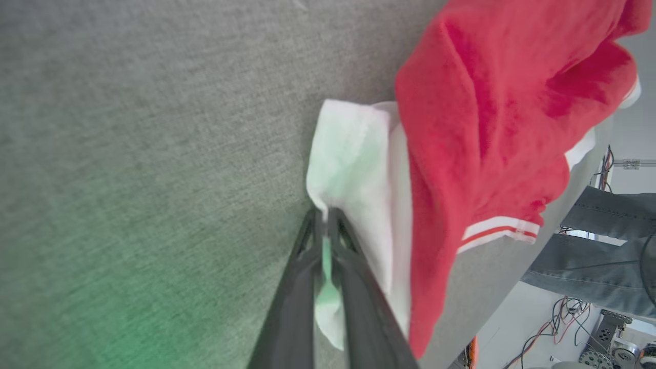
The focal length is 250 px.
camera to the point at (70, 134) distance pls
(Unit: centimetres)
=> 7 cm.
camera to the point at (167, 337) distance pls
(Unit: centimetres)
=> 9 cm.
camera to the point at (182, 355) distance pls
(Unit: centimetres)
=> 9 cm.
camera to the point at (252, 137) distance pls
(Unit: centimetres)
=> 9 cm.
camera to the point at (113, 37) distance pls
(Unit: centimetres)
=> 7 cm.
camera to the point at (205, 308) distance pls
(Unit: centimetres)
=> 9 cm.
